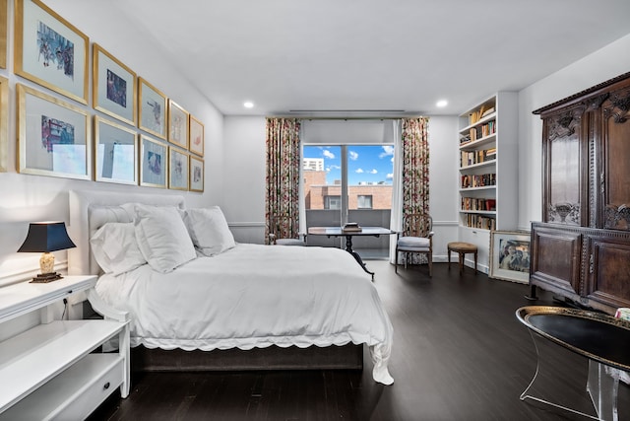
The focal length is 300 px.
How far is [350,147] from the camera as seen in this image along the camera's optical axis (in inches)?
230

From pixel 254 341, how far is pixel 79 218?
1.43m

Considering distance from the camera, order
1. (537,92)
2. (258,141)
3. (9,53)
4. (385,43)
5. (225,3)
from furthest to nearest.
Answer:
1. (258,141)
2. (537,92)
3. (385,43)
4. (225,3)
5. (9,53)

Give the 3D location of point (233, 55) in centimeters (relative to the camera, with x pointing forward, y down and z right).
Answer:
(335, -171, -90)

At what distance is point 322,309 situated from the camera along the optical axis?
1981 mm

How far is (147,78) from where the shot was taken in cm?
302

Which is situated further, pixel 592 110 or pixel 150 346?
pixel 592 110

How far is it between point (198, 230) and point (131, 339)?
1.18 metres

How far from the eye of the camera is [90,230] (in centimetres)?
211

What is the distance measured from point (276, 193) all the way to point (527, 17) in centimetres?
406

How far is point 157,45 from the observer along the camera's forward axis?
3.14 m

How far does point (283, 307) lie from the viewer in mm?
1976

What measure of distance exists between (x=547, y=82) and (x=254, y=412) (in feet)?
16.4

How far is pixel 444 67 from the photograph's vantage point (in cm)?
367

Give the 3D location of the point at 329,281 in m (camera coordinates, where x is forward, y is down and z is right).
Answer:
(2.03, 0.47, 0.10)

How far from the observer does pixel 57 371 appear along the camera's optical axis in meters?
1.32

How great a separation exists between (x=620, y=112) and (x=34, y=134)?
14.5ft

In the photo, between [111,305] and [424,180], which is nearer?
[111,305]

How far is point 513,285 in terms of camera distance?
167 inches

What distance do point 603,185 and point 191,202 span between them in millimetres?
4492

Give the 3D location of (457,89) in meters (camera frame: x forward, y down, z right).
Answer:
(4.38, -1.75, 2.06)

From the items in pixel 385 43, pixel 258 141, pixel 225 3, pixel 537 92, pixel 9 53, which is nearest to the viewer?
pixel 9 53

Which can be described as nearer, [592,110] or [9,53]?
[9,53]
